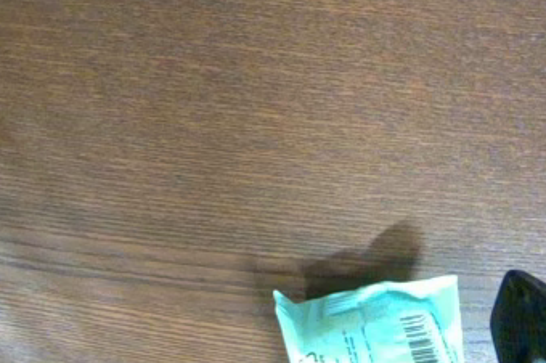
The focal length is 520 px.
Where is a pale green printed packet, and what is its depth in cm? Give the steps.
Position in the image: (373, 336)
Edges: (289, 361), (462, 346)
Size in the image = sqrt((462 - 289)^2 + (361 - 346)^2) = 174 px
Physical size: about 7.2 cm
Distance = focal length * physical size / size in the image = 520 * 7.2 / 174 = 21.5 cm
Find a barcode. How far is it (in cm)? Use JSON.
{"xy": [413, 322], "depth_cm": 21.7}
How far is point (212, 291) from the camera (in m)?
0.251
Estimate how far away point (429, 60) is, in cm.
23.3
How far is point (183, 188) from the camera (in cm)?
24.9
